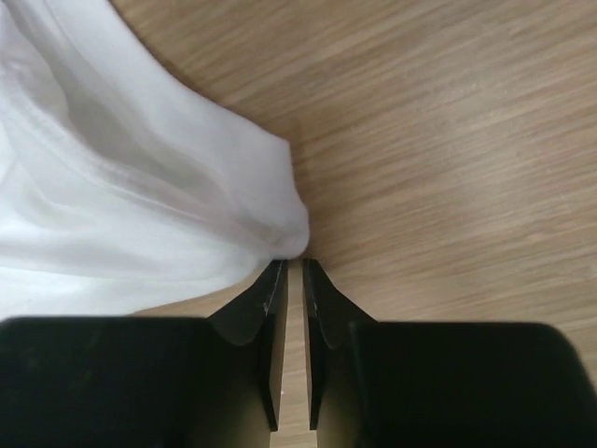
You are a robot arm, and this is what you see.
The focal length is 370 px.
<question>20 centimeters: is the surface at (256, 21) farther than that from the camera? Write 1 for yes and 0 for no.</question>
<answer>0</answer>
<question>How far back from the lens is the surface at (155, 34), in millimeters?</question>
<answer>125 millimeters</answer>
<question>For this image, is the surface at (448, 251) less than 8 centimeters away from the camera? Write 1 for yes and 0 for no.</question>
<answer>0</answer>
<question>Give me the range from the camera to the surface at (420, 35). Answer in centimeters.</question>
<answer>11.3 centimeters</answer>
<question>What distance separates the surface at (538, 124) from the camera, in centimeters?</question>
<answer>11.8 centimeters</answer>
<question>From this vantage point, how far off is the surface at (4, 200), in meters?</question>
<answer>0.151 meters</answer>
